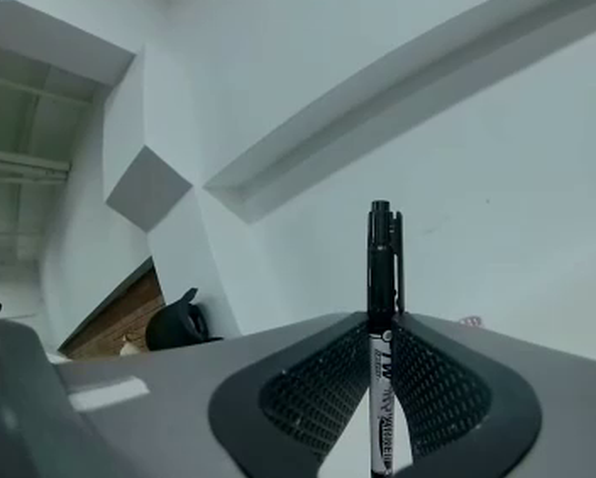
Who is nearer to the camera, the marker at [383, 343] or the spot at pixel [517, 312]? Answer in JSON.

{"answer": "marker at [383, 343]"}

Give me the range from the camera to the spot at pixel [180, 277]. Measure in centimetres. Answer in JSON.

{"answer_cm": 99.7}

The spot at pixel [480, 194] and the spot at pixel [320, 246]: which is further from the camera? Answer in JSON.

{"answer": "spot at pixel [320, 246]"}

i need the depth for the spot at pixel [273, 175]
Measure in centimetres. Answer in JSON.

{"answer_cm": 95.5}

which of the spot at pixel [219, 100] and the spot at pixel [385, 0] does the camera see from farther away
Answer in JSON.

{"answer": "spot at pixel [219, 100]"}

